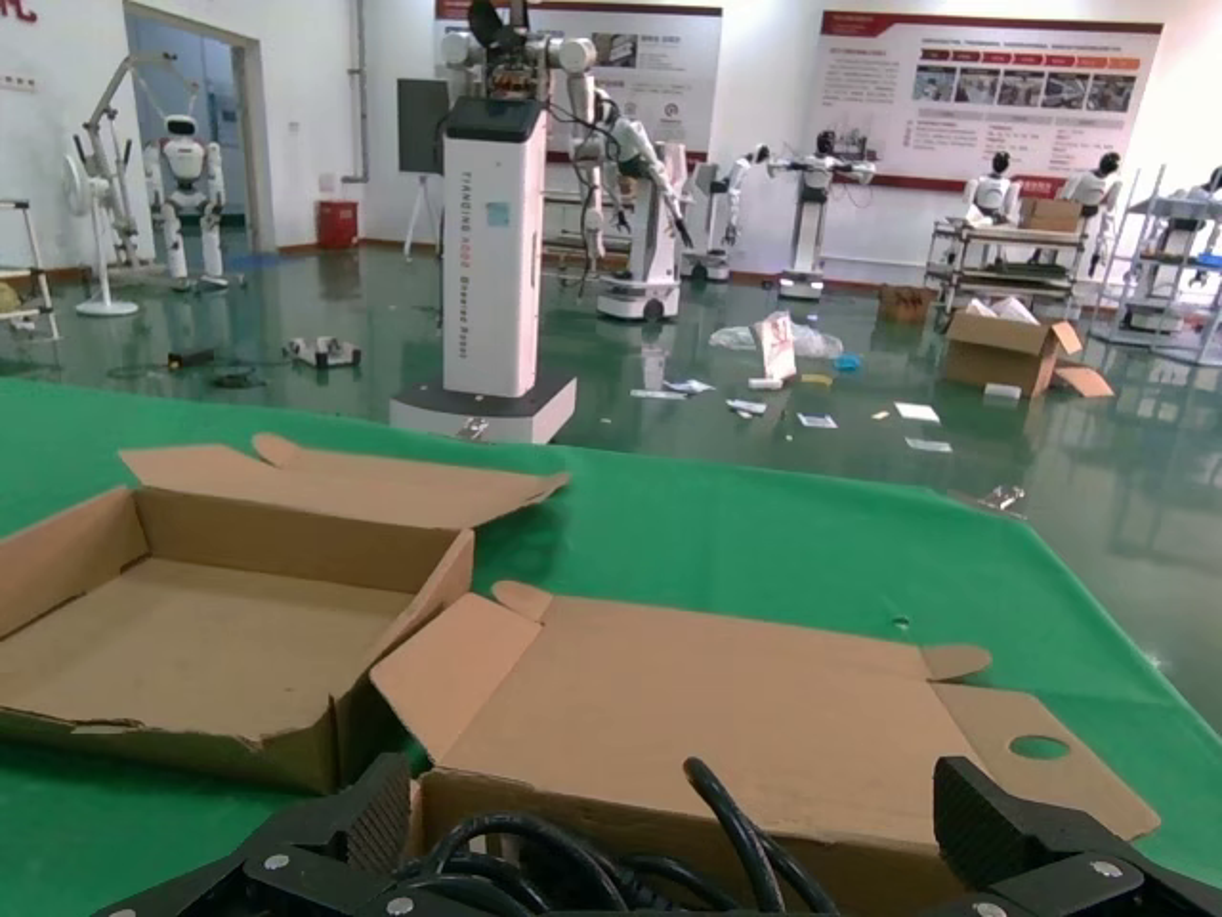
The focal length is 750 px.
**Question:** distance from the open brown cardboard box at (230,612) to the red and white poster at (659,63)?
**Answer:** roughly 710.3 cm

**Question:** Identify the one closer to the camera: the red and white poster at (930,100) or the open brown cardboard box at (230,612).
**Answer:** Going with the open brown cardboard box.

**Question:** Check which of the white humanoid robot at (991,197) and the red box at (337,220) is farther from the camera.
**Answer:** The red box.

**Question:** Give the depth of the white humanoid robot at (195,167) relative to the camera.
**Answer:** Around 540.5 cm.

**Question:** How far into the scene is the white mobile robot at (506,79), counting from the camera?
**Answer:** It's roughly 245.3 cm from the lens.

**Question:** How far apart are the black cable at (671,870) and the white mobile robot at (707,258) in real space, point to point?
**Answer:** They're about 697.0 cm apart.

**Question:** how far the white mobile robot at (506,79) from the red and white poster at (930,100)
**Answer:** Somewhere around 516.7 cm.

